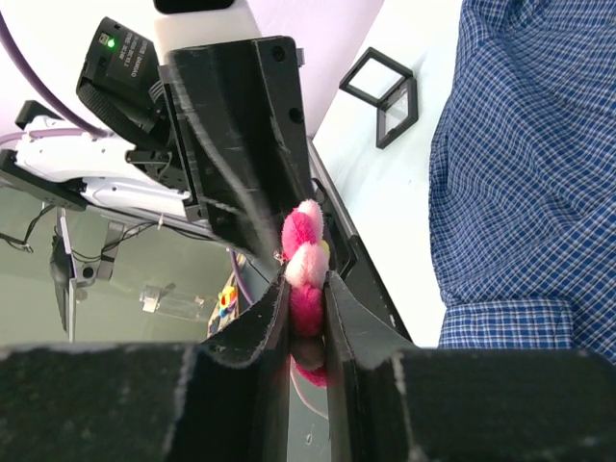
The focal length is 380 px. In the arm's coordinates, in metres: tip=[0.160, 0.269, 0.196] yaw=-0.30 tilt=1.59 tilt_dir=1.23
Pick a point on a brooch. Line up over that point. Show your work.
Brooch: pixel (303, 255)
Going straight down, the gripper lands at: (577, 364)
Gap right in the image ≈ 0.022 m, after correcting for the viewing angle (in raw pixels, the point is left of the landing spot)
Gap up in the image ≈ -0.011 m, after correcting for the viewing angle (in raw pixels, the point is above the landing spot)
Image right, in the arm's axes = (cos(yaw), sin(yaw)) = (cos(-0.30), sin(-0.30)) = (0.955, -0.296)
Image up, in the arm's axes = (-sin(yaw), cos(yaw)) = (0.296, 0.955)
Move = gap right * image right + gap up * image up = 0.022 * (0.955, -0.296) + (-0.011) * (0.296, 0.955) = (0.018, -0.017) m
Goal = tip + move = (0.160, 0.269) + (0.018, -0.017) = (0.178, 0.252) m
Distance to move = sqrt(0.018^2 + (-0.017)^2) = 0.025 m
Lined up already (within 0.02 m)? 0.025 >= 0.02, so no
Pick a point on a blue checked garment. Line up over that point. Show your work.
Blue checked garment: pixel (529, 173)
Going straight down, the gripper lands at: (577, 364)
Gap right in the image ≈ 0.033 m, after correcting for the viewing angle (in raw pixels, the point is left of the landing spot)
Gap up in the image ≈ 0.131 m
Image right, in the arm's axes = (cos(yaw), sin(yaw)) = (cos(-0.30), sin(-0.30)) = (0.955, -0.296)
Image up, in the arm's axes = (-sin(yaw), cos(yaw)) = (0.296, 0.955)
Move = gap right * image right + gap up * image up = 0.033 * (0.955, -0.296) + 0.131 * (0.296, 0.955) = (0.070, 0.115) m
Goal = tip + move = (0.160, 0.269) + (0.070, 0.115) = (0.230, 0.384) m
Distance to move = sqrt(0.070^2 + 0.115^2) = 0.135 m
Lined up already (within 0.02 m)? 0.135 >= 0.02, so no
